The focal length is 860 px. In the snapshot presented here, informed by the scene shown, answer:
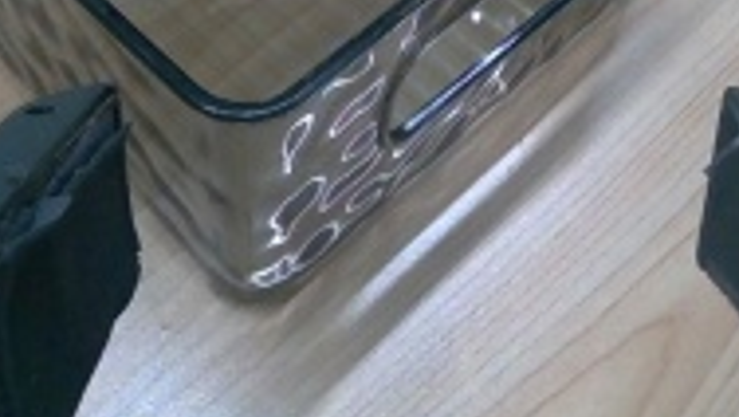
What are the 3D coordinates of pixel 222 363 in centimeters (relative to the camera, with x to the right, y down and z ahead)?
(-3.1, 3.2, 18.1)

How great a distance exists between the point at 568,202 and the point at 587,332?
3.3 centimetres

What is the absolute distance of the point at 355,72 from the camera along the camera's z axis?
129 mm

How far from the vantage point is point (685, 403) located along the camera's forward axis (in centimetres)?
18.7

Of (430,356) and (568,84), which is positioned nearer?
(430,356)

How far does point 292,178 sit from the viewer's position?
146 millimetres

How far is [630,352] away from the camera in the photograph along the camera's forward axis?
0.628ft

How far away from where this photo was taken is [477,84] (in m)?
0.19

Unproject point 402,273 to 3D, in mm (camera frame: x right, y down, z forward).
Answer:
(8, 14, 195)

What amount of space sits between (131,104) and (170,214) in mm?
38

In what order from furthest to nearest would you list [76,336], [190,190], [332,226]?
[332,226], [190,190], [76,336]

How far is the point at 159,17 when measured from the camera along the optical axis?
0.720 feet

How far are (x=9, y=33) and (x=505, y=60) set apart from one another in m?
0.11

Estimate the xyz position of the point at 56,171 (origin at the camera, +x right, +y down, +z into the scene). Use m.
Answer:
(-0.032, -0.004, 0.086)

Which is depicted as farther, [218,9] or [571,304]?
[218,9]

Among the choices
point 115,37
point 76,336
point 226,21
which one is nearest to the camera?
point 76,336

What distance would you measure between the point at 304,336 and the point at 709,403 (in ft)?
0.29

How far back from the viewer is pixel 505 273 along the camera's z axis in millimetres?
197

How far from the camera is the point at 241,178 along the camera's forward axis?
137mm

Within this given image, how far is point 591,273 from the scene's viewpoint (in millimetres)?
199

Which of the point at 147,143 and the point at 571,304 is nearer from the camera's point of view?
the point at 147,143

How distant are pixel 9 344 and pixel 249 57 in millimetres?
151

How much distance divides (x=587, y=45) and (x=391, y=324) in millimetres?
98
